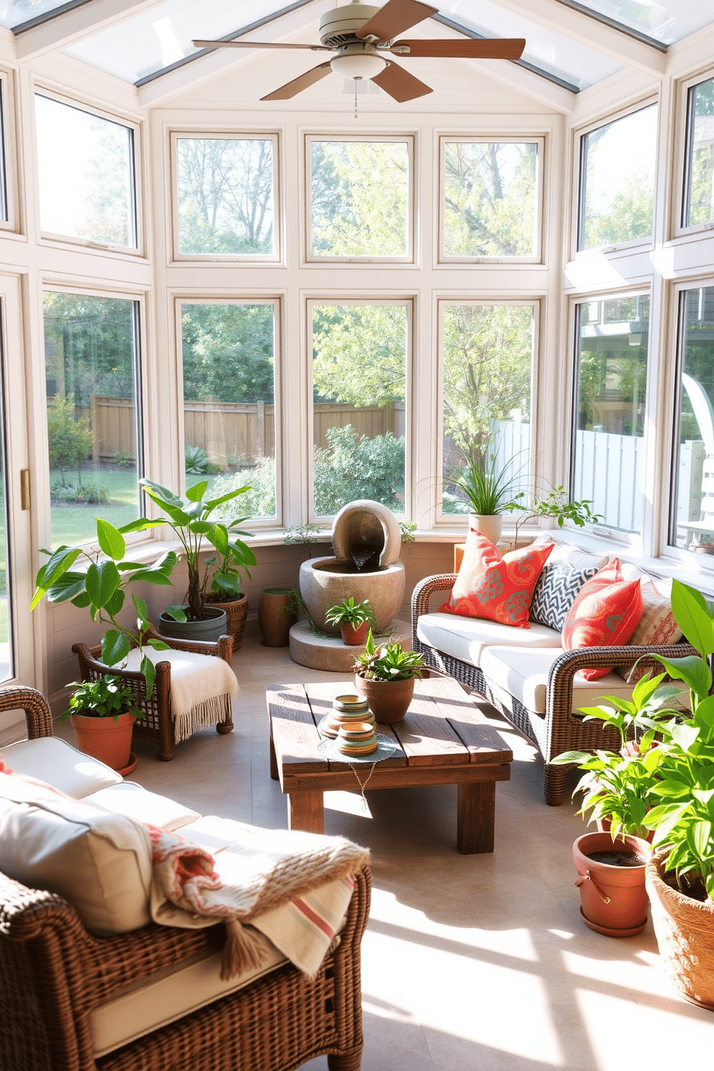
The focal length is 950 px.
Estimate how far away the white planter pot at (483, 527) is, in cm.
579.7
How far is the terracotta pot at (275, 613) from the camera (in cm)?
616.8
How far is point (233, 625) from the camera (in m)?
5.961
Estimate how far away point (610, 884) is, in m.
2.908
